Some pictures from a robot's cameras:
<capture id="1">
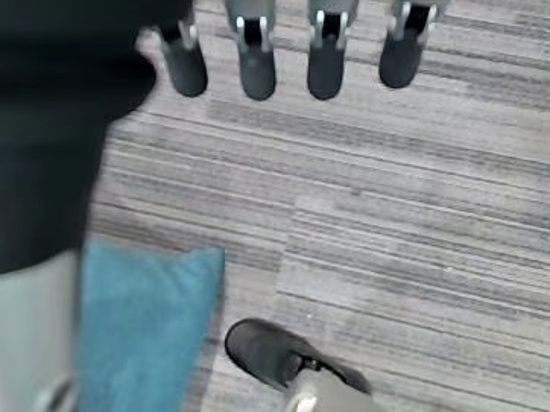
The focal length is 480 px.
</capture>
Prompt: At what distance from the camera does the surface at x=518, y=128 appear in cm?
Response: approximately 57.1 centimeters

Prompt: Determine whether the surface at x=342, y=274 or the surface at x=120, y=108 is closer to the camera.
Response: the surface at x=120, y=108

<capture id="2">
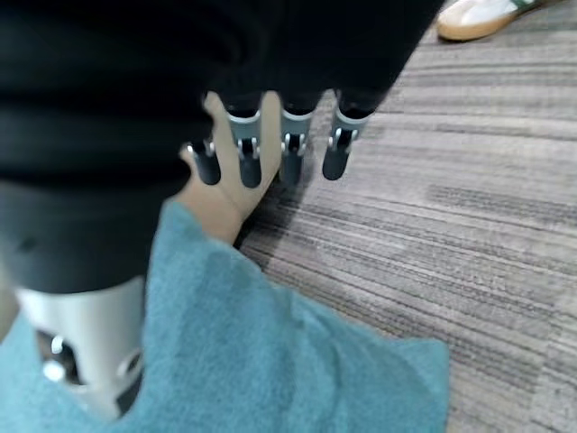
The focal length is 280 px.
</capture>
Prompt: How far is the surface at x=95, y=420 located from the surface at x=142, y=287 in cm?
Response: approximately 11.6 centimeters

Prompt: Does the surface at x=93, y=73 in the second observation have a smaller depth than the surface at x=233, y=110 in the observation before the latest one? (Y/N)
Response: Y

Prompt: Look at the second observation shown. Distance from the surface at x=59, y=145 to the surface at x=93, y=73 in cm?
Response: approximately 1.3 centimeters

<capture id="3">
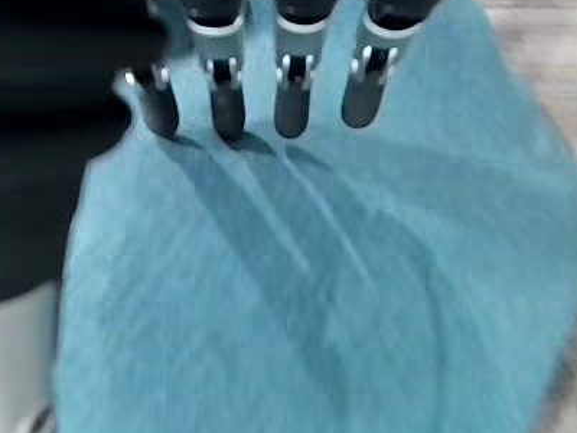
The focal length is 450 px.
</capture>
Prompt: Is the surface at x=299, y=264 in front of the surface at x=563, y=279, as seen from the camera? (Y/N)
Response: Y

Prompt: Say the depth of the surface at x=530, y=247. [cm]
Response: approximately 22.4 centimeters

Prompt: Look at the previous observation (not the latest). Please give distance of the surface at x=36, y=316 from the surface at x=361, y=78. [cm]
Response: approximately 9.6 centimeters

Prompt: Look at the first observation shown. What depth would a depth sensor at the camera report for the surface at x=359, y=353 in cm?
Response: approximately 54.8 centimeters

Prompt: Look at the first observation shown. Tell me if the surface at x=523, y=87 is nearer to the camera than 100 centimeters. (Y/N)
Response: Y

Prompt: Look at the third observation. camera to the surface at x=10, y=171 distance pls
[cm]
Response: approximately 5.1 centimeters

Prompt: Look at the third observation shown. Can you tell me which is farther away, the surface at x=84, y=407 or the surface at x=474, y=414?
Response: the surface at x=474, y=414

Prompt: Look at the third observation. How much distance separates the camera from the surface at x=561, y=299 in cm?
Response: approximately 22.6 centimeters

